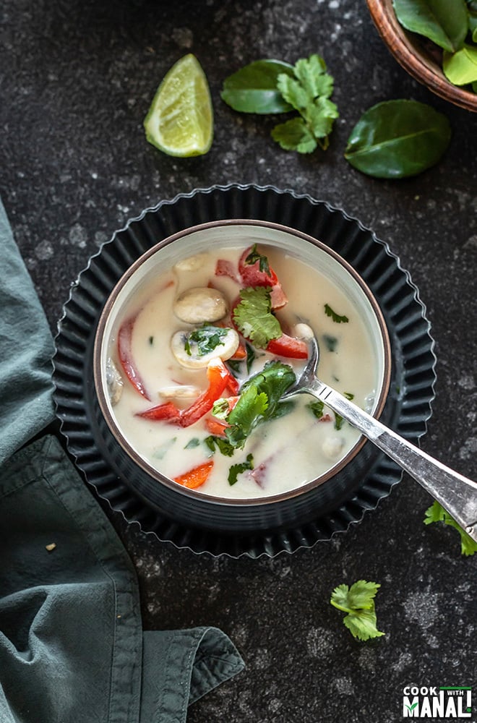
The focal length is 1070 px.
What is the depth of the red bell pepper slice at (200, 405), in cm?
56.9
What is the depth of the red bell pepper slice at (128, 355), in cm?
57.5
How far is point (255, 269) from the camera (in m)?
0.581
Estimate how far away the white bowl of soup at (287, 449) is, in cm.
57.5
